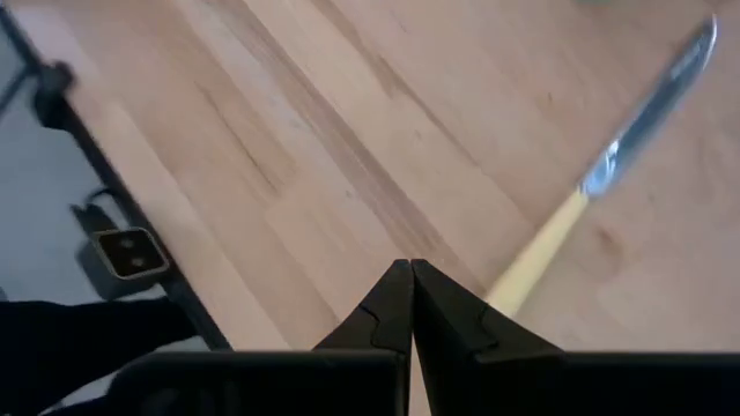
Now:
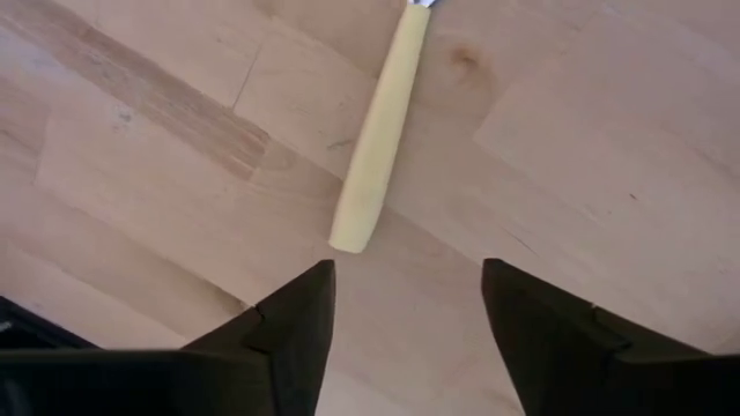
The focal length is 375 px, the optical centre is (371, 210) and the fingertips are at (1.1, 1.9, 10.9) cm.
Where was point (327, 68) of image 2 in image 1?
[503, 212]
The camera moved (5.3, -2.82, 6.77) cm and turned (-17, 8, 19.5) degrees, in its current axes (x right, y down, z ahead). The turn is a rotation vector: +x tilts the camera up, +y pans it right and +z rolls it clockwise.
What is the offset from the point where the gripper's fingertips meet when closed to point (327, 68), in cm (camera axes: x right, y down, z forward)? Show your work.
In image 1: (503, 212)
Lens distortion: small
With the camera's turn undone = (503, 212) rotated by (17, -8, -19.5) degrees = (427, 64)
Parallax in x = 427 - 327 = 100 px
Pixels from centre = 427 - 371 = 56 px
Depth = (focal length * move right - pixels from centre * move ahead) / parallax = (375 * 5.3 - 56 * 6.77) / 100 = (1987.5 - 379.12) / 100 = 1608.38 / 100 = 16.1 cm
Right of the camera = (x - centre x) * depth / focal length = (327 - 371) * 16.1 / 375 = -1.9 cm
Down from the camera = (y - centre y) * depth / focal length = (68 - 210) * 16.1 / 375 = -6.1 cm
Offset = (right, down, depth) - fingertips = (-1.9, -6.1, 16.1) - (1.1, 1.9, 10.9) = (-3.0, -8.0, 5.2) cm
Would the fingertips close on that exact spot? no
